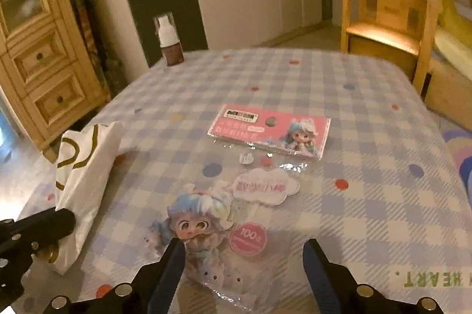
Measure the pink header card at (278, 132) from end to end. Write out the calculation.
True span ≈ 10.2 cm
Opposite edges: (211, 123), (326, 139)
Span in the image = √((326 − 211)² + (139 − 123)²) = 116 px
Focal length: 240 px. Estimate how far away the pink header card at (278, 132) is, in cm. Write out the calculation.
Distance = focal length × true span ÷ span in the image = 240 × 10.2 ÷ 116 = 21.1 cm
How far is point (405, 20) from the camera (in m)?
0.866
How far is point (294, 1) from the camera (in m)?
1.421
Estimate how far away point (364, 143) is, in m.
0.175
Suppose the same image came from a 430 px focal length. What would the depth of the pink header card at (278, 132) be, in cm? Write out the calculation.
Distance = focal length × true span ÷ span in the image = 430 × 10.2 ÷ 116 = 37.8 cm
